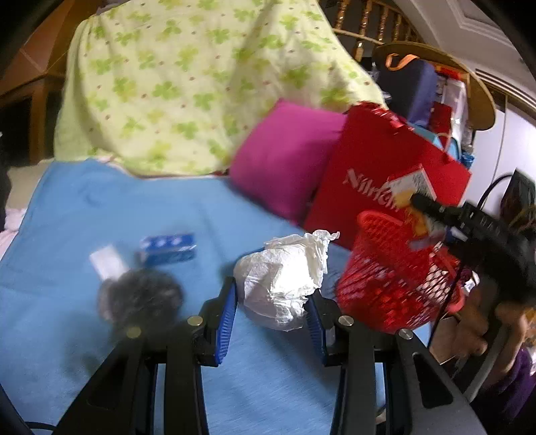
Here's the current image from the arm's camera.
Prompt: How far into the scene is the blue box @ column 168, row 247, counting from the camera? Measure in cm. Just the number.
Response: 26.8

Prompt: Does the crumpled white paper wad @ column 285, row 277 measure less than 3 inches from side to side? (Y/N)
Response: Y

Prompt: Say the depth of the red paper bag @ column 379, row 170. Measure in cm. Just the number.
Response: 35.5

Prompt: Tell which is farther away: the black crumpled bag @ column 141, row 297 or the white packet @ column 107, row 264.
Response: white packet

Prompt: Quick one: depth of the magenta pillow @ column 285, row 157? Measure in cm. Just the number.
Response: 50.4

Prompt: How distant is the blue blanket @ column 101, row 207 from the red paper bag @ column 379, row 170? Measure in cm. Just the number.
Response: 63.1

